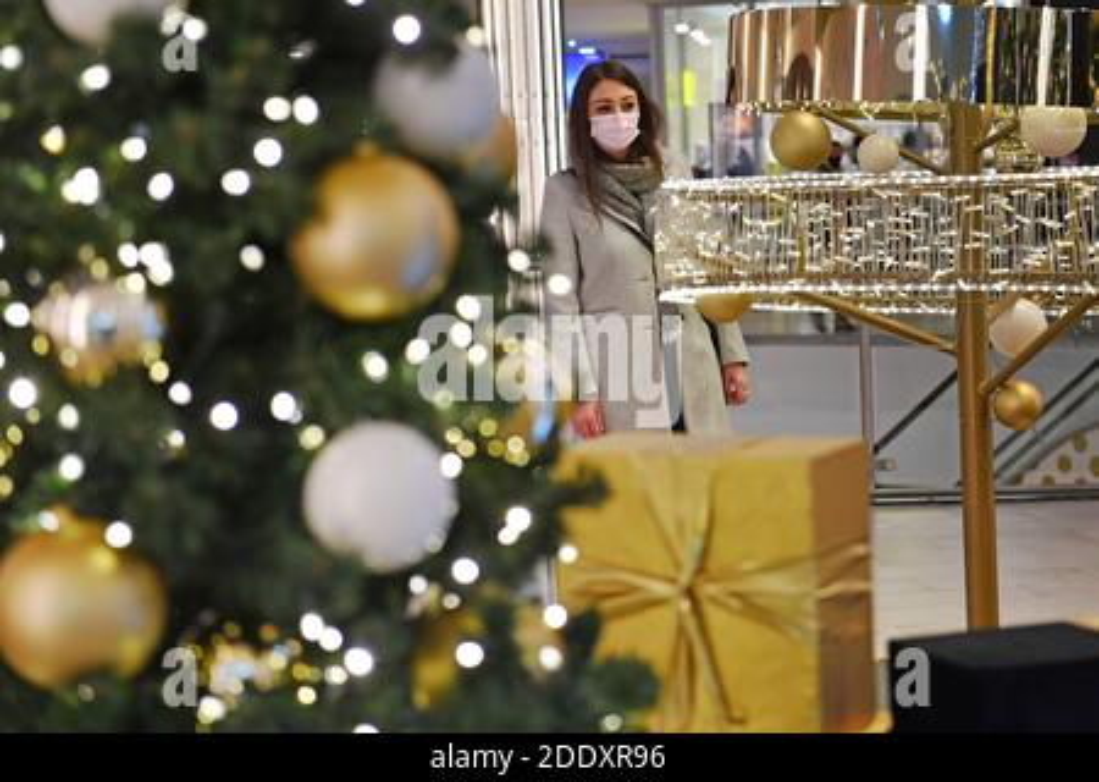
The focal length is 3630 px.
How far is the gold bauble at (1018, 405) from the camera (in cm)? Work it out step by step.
Opposite edges: (991, 404), (1044, 404)
True size: about 7.2 cm
Size in the image = 1044 - 991 = 53 px
Depth = focal length * true size / size in the image = 3630 * 7.2 / 53 = 493.1 cm
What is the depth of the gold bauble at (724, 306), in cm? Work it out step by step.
Opposite edges: (696, 304), (752, 304)
True size: about 8.2 cm
Size in the image = 752 - 696 = 56 px
Depth = focal length * true size / size in the image = 3630 * 8.2 / 56 = 531.5 cm
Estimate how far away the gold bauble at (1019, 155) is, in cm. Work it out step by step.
Opposite edges: (986, 157), (1042, 157)
True size: about 9.1 cm
Size in the image = 1042 - 986 = 56 px
Depth = focal length * true size / size in the image = 3630 * 9.1 / 56 = 589.9 cm
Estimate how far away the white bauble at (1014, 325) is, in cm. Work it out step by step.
Opposite edges: (993, 348), (1039, 306)
True size: about 9.4 cm
Size in the image = sqrt((1039 - 993)^2 + (348 - 306)^2) = 62 px
Depth = focal length * true size / size in the image = 3630 * 9.4 / 62 = 550.4 cm
